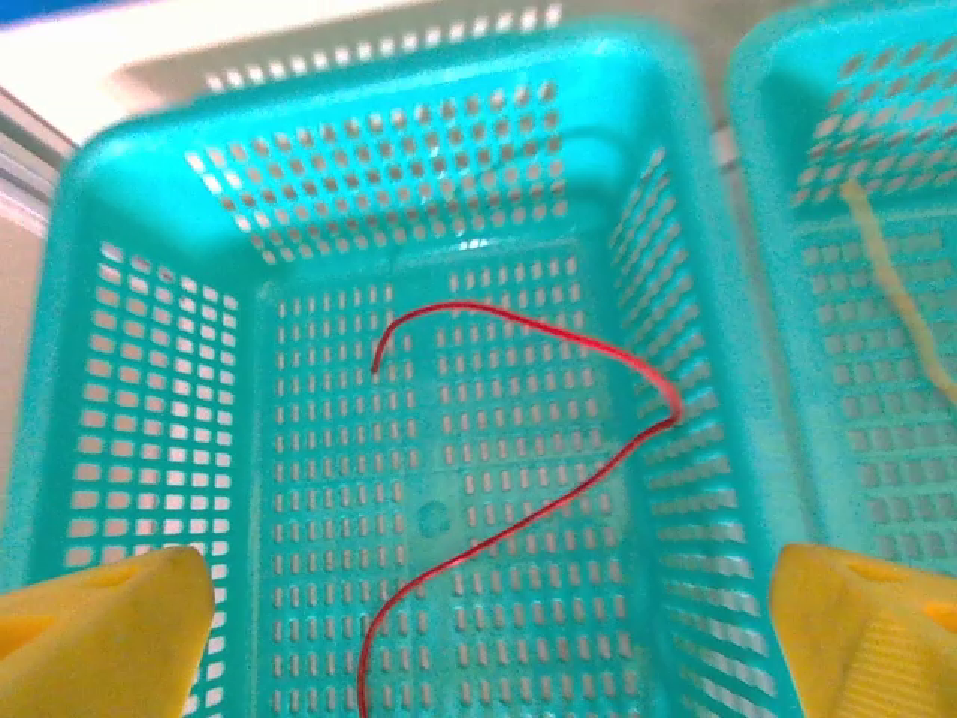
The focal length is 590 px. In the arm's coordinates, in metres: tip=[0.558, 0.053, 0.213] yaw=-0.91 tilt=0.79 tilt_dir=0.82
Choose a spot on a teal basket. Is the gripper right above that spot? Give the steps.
Teal basket: pixel (244, 235)
Going straight down, the gripper lands at: (553, 564)
Offset right in the picture ≈ -0.149 m
Offset up in the picture ≈ 0.162 m
Picture right, in the arm's axes = (cos(yaw), sin(yaw)) = (cos(-0.91), sin(-0.91)) = (0.614, -0.790)
Picture up, in the arm's axes = (-sin(yaw), cos(yaw)) = (0.790, 0.614)
Move = offset right × picture right + offset up × picture up = -0.149 × (0.614, -0.790) + 0.162 × (0.790, 0.614) = (0.036, 0.217) m
New position = tip + move = (0.558, 0.053) + (0.036, 0.217) = (0.594, 0.270) m
Length of the move = √(0.036² + 0.217²) = 0.220 m
Lined up (within 0.02 m)? 0.220 ≥ 0.02, so no
